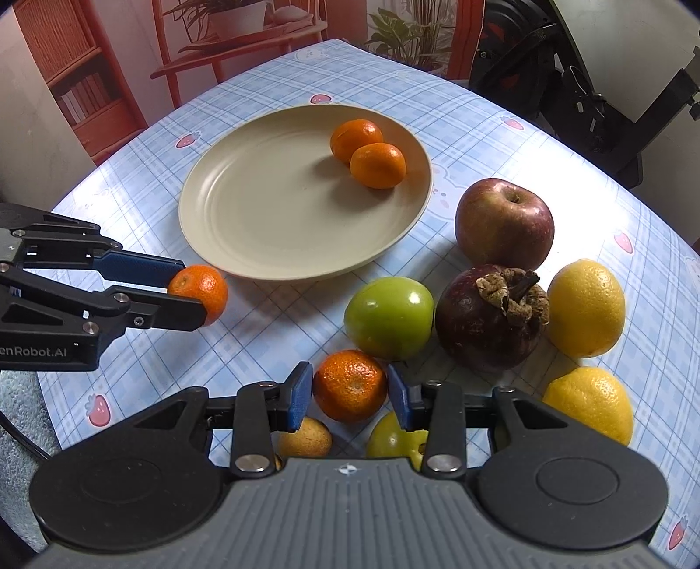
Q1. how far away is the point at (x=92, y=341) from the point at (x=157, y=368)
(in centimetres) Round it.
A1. 12cm

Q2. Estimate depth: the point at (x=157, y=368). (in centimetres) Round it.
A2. 19cm

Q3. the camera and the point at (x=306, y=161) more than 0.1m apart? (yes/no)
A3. Yes

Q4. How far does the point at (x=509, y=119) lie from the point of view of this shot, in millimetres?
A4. 314mm

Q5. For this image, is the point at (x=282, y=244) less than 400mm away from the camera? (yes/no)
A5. Yes

